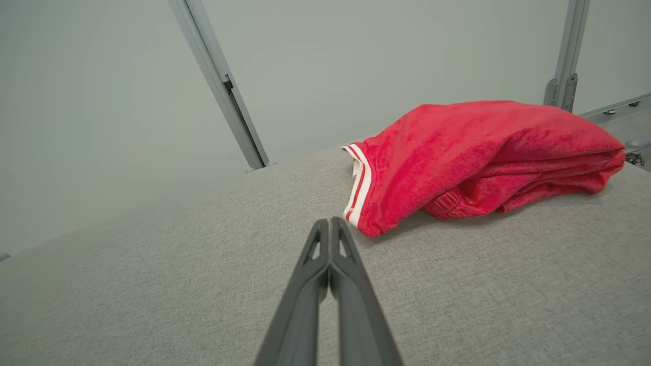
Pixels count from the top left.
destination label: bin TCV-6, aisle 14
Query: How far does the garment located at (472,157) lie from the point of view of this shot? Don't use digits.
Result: Two hundred two millimetres.
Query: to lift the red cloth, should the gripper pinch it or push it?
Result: pinch
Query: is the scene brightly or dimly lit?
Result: brightly
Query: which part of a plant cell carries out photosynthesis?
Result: the chloroplast
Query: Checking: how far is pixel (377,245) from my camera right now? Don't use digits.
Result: Two hundred seventeen millimetres.
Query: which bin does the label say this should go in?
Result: bin TCV-6
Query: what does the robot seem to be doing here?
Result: it looks like it's getting ready to pick up or fold a piece of red clothing.
